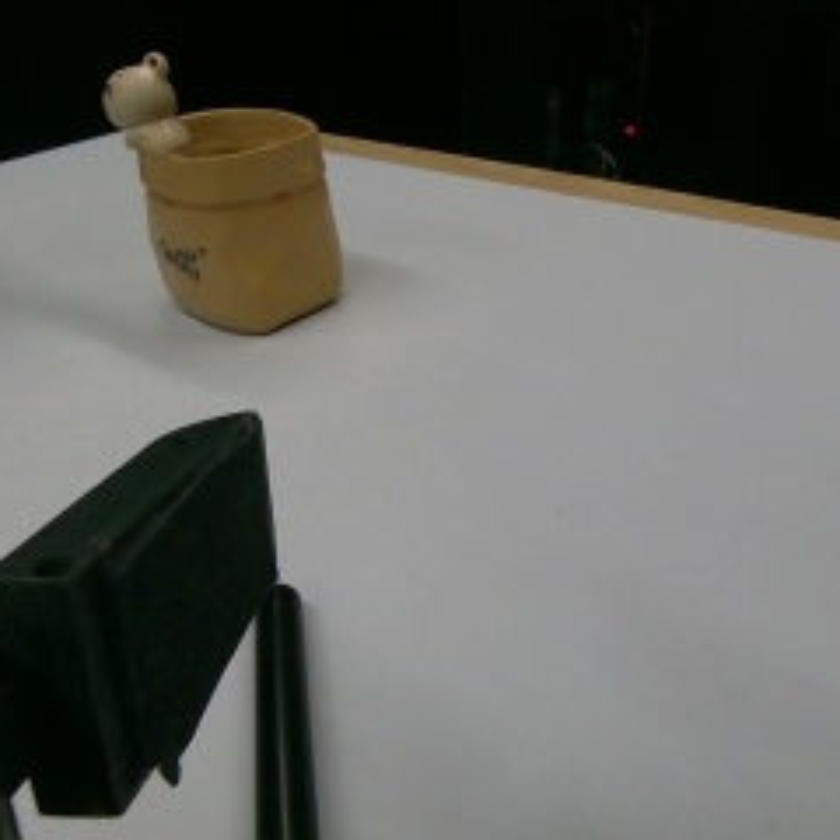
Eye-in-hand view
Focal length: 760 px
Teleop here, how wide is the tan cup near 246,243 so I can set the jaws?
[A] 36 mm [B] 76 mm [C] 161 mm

[B] 76 mm

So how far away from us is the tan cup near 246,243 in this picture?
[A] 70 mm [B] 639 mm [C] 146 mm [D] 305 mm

[D] 305 mm

